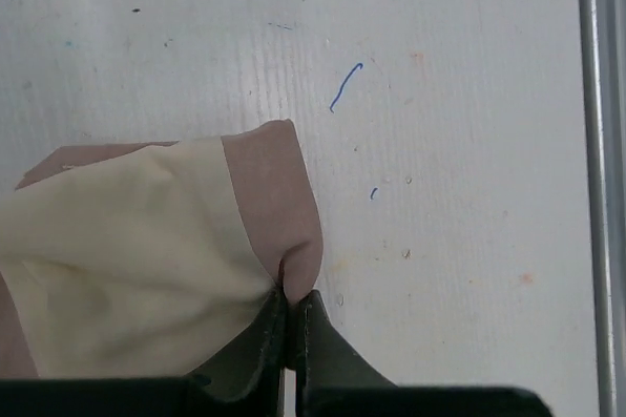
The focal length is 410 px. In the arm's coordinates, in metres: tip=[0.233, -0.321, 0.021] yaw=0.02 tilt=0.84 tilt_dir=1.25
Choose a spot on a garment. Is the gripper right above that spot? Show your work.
Garment: at (128, 257)
Going straight down, the gripper lands at: (287, 289)
Gap right in the image ≈ -0.056 m
Gap up in the image ≈ 0.016 m
Image right, in the arm's axes = (cos(yaw), sin(yaw)) = (cos(0.02), sin(0.02)) = (1.000, 0.020)
Image up, in the arm's axes = (-sin(yaw), cos(yaw)) = (-0.020, 1.000)
Move = gap right · image right + gap up · image up = -0.056 · (1.000, 0.020) + 0.016 · (-0.020, 1.000) = (-0.056, 0.015) m
Target = tip + move = (0.233, -0.321) + (-0.056, 0.015) = (0.177, -0.306) m
Distance to move = √((-0.056)² + 0.015²) = 0.058 m
Lined up (within 0.02 m)? 0.058 ≥ 0.02, so no
